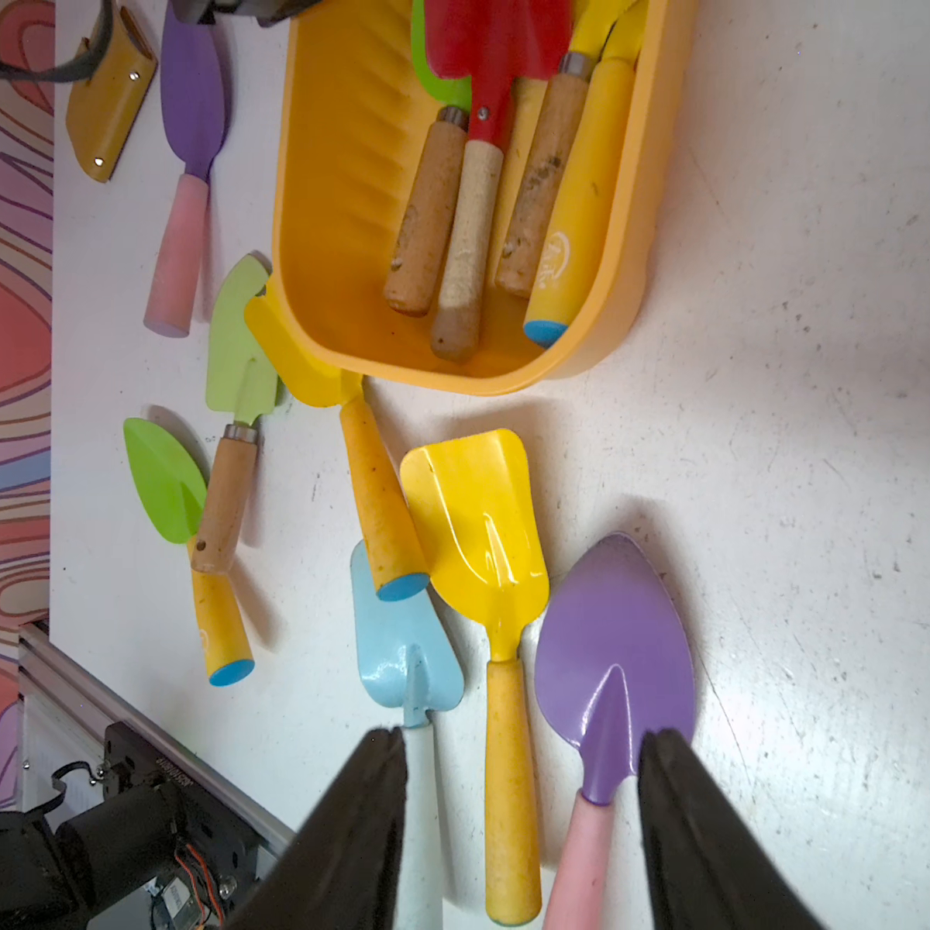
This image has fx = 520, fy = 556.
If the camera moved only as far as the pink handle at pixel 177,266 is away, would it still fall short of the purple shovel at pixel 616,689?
no
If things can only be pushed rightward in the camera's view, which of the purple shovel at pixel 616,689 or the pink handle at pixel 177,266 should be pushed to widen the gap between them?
the purple shovel
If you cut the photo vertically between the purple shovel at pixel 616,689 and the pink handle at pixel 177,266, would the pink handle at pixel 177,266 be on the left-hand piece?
yes
